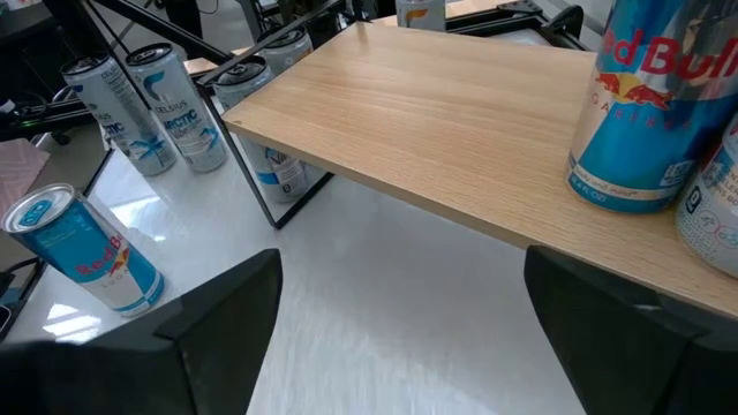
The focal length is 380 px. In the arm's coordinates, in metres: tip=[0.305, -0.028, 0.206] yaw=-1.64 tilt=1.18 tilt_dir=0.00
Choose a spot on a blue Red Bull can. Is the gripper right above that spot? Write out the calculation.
Blue Red Bull can: pixel (644, 110)
Where the gripper would land: below the picture
Gap right in the picture ≈ 0.101 m
Gap up in the picture ≈ 0.070 m
Picture right, in the arm's axes = (cos(yaw), sin(yaw)) = (cos(-1.64), sin(-1.64)) = (-0.069, -0.998)
Picture up, in the arm's axes = (-sin(yaw), cos(yaw)) = (0.998, -0.069)
Move = gap right * picture right + gap up * picture up = 0.101 * (-0.069, -0.998) + 0.070 * (0.998, -0.069) = (0.063, -0.106) m
Goal = tip + move = (0.305, -0.028) + (0.063, -0.106) = (0.368, -0.134) m
Length of the move = sqrt(0.063^2 + (-0.106)^2) = 0.123 m
Lined up (within 0.02 m)? 0.123 >= 0.02, so no
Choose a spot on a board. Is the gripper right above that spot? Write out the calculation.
Board: pixel (438, 110)
Where the gripper would land: below the picture
Gap right in the picture ≈ 0.031 m
Gap up in the picture ≈ 0.181 m
Picture right, in the arm's axes = (cos(yaw), sin(yaw)) = (cos(-1.64), sin(-1.64)) = (-0.069, -0.998)
Picture up, in the arm's axes = (-sin(yaw), cos(yaw)) = (0.998, -0.069)
Move = gap right * picture right + gap up * picture up = 0.031 * (-0.069, -0.998) + 0.181 * (0.998, -0.069) = (0.178, -0.043) m
Goal = tip + move = (0.305, -0.028) + (0.178, -0.043) = (0.483, -0.071) m
Length of the move = sqrt(0.178^2 + (-0.043)^2) = 0.183 m
Lined up (within 0.02 m)? 0.183 >= 0.02, so no
